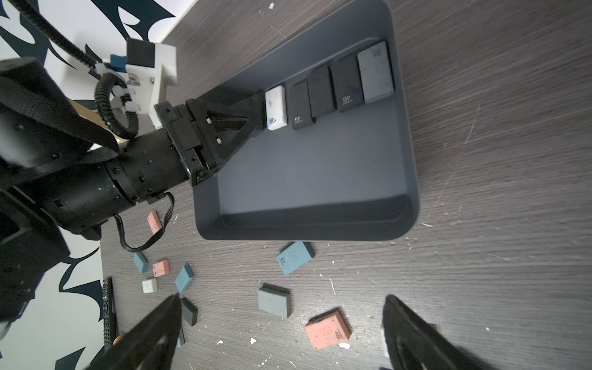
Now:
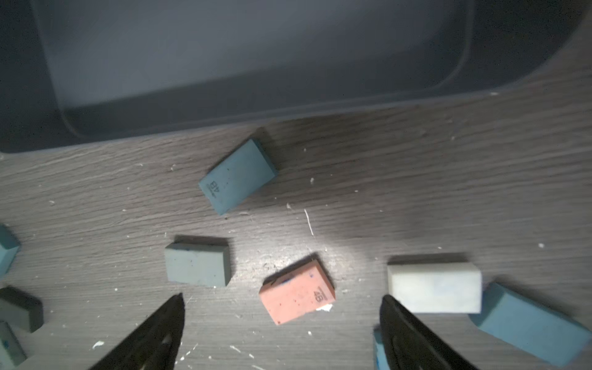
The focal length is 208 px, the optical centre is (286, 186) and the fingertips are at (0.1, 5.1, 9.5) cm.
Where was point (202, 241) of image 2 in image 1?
[276, 288]
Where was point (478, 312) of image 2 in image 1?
out of view
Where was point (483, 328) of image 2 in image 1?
out of view
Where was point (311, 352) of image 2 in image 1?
out of view
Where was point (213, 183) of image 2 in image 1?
[282, 258]
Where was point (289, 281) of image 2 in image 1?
[321, 322]
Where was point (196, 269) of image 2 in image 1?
[272, 304]
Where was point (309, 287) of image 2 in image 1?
[332, 327]
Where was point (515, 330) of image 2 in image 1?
out of view
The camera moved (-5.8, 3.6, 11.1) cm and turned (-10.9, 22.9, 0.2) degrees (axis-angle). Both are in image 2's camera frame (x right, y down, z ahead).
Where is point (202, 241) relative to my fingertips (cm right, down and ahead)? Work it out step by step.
In image 1: (276, 288)
Lens distortion: small, but non-square pixels can throw off triangulation
Depth ≈ 15.1 cm
Right of the camera ≈ -6.1 cm
Down from the camera ≈ 3.7 cm
Offset = (right, down, depth) − fingertips = (-6.1, 3.7, 15.1) − (0.1, 5.1, 9.5) = (-6.2, -1.4, 5.6) cm
Would closing now pinch that exact spot? no
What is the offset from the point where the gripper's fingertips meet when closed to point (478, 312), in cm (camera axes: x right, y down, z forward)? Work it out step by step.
In image 1: out of view, so can't triangulate
Depth ≈ 11.3 cm
Right of the camera ≈ 10.5 cm
Down from the camera ≈ 6.4 cm
Offset = (right, down, depth) − fingertips = (10.5, 6.4, 11.3) − (0.1, 5.1, 9.5) = (10.4, 1.3, 1.8) cm
Would closing now pinch that exact spot? no
